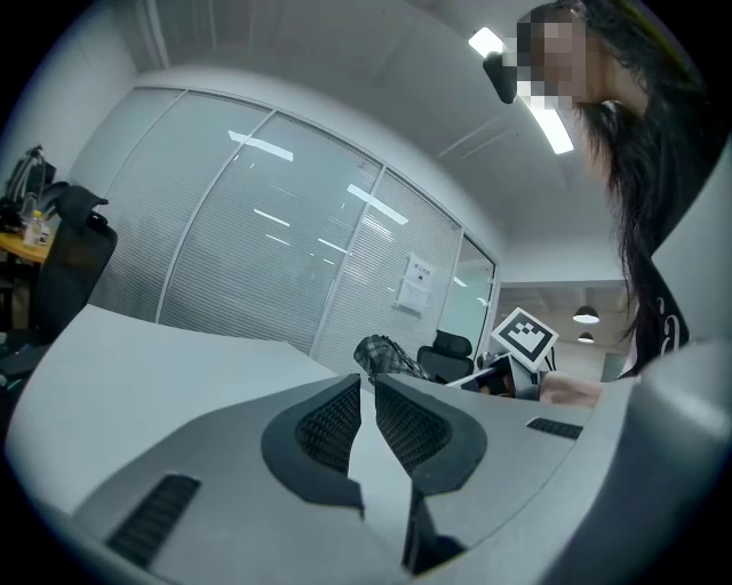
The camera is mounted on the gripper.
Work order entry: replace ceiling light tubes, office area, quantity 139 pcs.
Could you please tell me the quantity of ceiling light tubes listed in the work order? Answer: The work order lists 139 pcs of ceiling light tubes.
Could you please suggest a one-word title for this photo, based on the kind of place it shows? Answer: Office
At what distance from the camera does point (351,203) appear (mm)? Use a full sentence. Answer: Point (351,203) has a depth from the camera of 1230 millimeters.
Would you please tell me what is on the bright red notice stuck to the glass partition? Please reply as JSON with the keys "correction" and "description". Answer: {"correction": "The notice on the glass partition is not bright red; it is white.", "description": "It has some dark printing on it, which is too small to read clearly."}
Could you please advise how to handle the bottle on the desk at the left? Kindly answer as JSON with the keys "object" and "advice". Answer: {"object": "bottle", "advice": "Grip it gently around the body and keep it upright, so that it is not crushed or spilled."}
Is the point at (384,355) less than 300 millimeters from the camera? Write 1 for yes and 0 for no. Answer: 1
